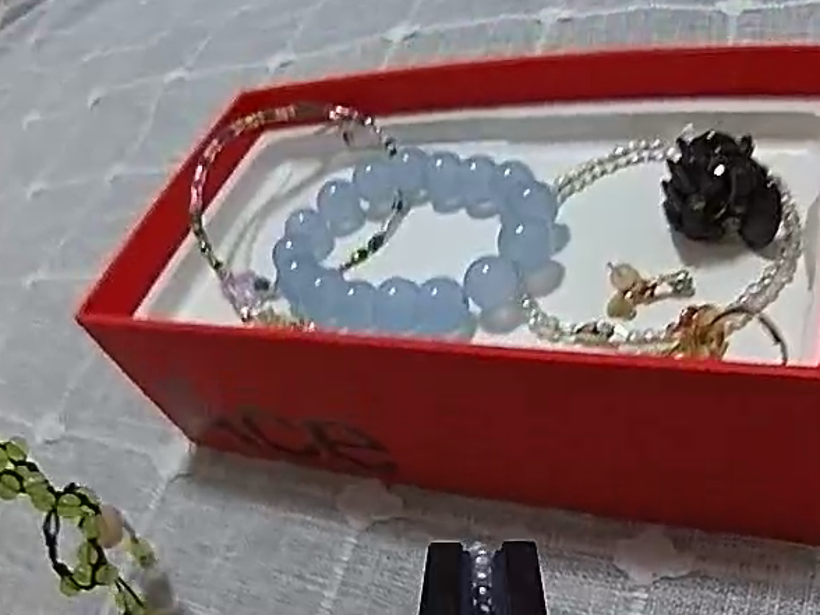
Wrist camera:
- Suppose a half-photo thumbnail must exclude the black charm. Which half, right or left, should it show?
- left
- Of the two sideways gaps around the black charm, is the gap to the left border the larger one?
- yes
